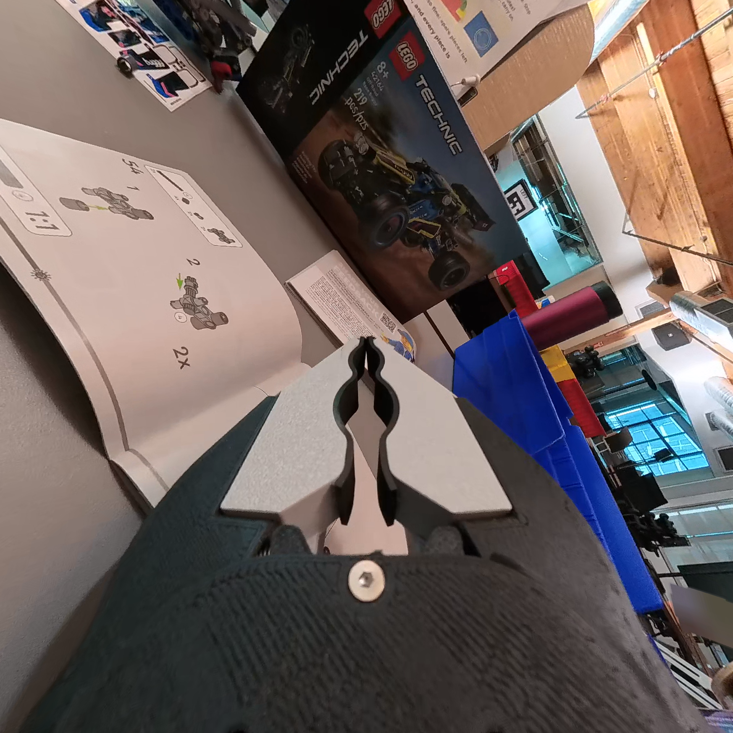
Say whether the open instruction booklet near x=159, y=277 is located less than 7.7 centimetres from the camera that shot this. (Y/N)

N.

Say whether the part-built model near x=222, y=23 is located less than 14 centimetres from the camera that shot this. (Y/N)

N.

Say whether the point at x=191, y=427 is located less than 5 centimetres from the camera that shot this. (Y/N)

N.

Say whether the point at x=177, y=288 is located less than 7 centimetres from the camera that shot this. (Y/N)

N.

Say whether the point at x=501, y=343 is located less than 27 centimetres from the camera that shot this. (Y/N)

N.

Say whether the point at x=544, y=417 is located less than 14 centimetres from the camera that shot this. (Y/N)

N.

